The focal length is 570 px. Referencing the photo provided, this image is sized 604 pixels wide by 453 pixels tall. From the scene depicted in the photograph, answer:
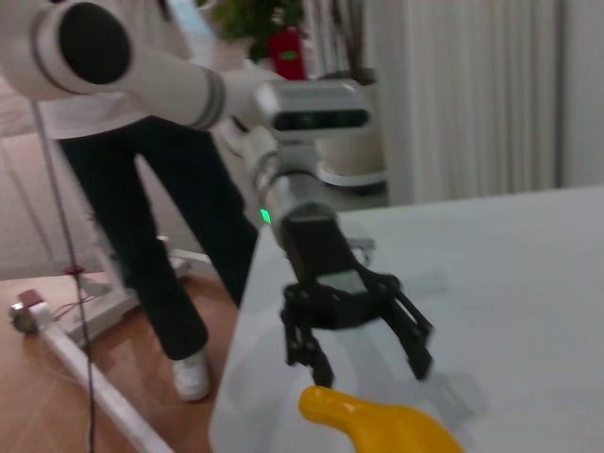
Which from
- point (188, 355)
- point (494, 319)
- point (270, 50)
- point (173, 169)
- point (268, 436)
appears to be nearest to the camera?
point (268, 436)

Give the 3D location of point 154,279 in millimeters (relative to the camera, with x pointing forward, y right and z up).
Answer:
(1484, -397, -135)

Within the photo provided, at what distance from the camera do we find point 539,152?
180.4cm

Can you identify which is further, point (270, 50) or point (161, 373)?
point (270, 50)

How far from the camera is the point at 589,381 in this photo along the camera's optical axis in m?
0.47

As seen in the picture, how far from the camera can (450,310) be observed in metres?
0.58

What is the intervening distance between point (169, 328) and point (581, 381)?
1.24m

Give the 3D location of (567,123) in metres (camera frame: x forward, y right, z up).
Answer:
(1.673, 0.753, 0.304)

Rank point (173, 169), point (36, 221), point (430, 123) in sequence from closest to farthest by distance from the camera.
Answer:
point (173, 169) → point (430, 123) → point (36, 221)

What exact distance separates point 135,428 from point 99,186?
1.948 feet

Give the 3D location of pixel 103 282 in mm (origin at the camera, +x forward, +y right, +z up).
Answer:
(2058, -732, -196)

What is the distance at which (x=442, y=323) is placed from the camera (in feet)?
1.85

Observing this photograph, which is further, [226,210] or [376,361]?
[226,210]

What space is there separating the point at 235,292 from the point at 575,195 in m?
0.92

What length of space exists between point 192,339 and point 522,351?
1.20 metres

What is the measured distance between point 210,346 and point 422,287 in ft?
4.09

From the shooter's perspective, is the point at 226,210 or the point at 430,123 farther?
the point at 430,123

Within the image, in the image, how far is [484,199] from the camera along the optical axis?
774 mm

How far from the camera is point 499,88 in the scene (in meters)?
1.74

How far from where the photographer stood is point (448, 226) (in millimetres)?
725

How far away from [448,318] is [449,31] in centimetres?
137.2

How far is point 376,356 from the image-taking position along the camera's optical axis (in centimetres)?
53.6

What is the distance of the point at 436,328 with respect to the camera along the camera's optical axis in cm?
55.7
